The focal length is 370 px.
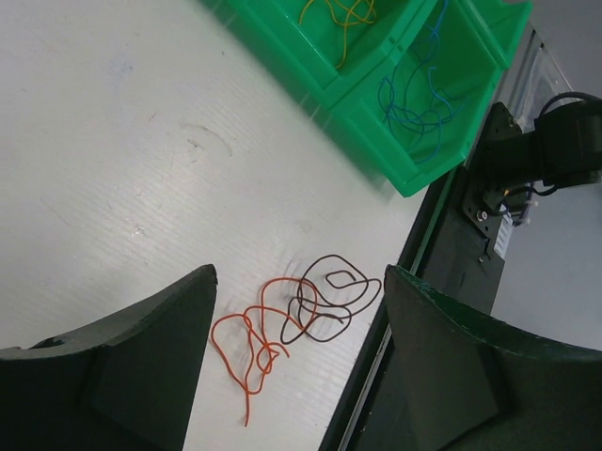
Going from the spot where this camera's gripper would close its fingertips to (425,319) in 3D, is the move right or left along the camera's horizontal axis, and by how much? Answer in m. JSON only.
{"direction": "right", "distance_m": 0.036}

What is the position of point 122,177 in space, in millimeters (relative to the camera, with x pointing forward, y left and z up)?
(257, 126, 38)

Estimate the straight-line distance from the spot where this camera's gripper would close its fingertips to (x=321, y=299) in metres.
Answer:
0.194

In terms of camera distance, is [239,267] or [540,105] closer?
[239,267]

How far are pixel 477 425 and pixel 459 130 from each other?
1.137 feet

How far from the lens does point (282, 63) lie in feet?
1.027

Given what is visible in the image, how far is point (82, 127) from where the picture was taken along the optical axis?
246 mm

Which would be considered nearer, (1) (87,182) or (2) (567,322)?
(1) (87,182)

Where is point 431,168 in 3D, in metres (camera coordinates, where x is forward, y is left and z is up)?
(0.356, -0.124, 0.061)

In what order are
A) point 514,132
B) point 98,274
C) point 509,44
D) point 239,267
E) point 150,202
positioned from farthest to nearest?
point 514,132 → point 509,44 → point 239,267 → point 150,202 → point 98,274

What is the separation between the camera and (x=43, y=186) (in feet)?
0.759

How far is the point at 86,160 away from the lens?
246mm

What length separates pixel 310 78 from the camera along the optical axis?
313 millimetres

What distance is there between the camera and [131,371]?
79 millimetres

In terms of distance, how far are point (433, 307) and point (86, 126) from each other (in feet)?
0.828

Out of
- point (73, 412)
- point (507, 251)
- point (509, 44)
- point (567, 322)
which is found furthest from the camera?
point (567, 322)

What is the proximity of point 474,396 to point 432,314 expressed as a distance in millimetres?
26

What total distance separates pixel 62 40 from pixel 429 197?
376mm

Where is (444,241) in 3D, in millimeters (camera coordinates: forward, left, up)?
(434, -166, -12)

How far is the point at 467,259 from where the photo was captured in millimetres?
451

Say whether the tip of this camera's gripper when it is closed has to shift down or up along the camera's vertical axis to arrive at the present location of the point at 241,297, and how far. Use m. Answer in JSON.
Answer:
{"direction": "down", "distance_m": 0.036}

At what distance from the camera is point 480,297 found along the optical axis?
457mm

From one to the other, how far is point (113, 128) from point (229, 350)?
7.26 inches

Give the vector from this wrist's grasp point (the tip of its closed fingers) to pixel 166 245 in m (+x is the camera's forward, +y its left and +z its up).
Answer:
(0.119, 0.098, 0.007)

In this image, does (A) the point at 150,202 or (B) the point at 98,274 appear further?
(A) the point at 150,202

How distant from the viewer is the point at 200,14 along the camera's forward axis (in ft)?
0.986

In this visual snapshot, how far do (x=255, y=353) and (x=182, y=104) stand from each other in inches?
8.07
